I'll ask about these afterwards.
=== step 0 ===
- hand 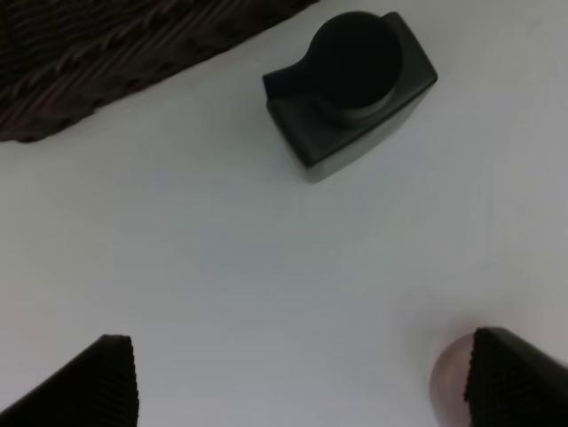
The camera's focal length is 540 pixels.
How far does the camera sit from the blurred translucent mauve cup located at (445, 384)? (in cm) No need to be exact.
31
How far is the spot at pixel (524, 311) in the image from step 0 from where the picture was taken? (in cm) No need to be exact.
31
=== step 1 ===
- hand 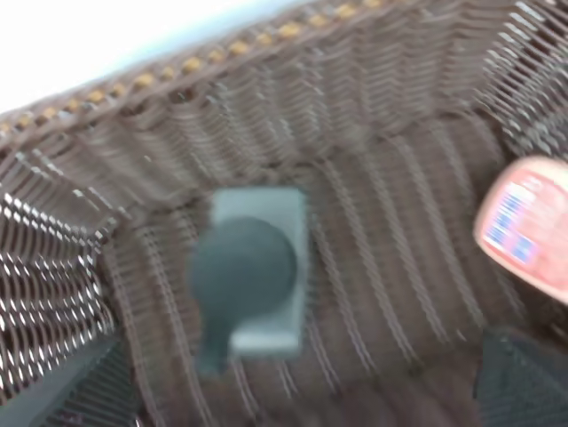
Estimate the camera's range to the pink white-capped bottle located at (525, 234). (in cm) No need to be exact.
25
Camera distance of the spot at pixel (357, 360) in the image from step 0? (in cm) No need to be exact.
31
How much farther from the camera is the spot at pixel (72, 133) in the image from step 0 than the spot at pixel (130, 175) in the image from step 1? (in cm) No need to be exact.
5
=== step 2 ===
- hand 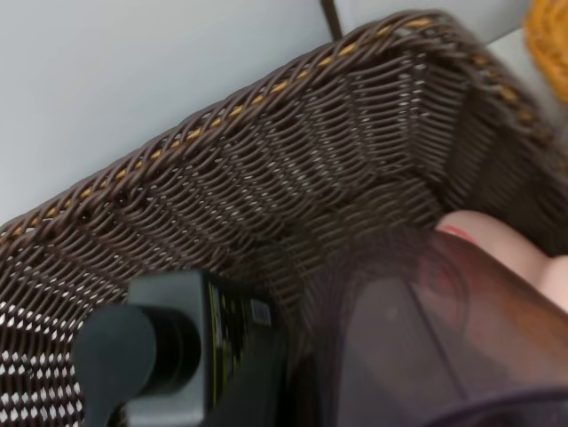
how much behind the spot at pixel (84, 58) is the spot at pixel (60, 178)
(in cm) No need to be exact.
7
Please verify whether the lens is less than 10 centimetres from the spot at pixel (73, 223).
No.
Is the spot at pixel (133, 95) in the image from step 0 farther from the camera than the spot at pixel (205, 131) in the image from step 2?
Yes.
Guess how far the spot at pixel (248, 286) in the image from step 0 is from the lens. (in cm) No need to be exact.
32
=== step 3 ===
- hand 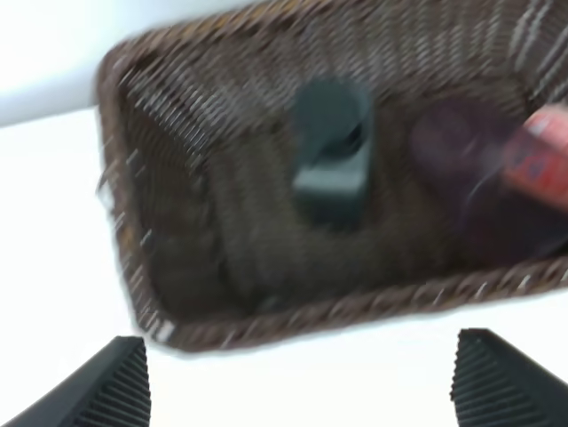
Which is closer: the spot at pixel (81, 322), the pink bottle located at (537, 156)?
pink bottle located at (537, 156)
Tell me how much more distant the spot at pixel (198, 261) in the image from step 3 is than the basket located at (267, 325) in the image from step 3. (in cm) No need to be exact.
10
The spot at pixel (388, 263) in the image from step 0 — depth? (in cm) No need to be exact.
32
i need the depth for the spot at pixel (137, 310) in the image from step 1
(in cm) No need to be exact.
30
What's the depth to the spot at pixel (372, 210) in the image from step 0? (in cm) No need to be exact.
32
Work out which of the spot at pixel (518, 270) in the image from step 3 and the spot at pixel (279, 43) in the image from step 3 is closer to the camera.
spot at pixel (518, 270) in the image from step 3
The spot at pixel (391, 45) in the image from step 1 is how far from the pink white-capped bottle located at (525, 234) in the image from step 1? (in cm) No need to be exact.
11
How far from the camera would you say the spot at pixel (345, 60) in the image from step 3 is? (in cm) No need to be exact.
36
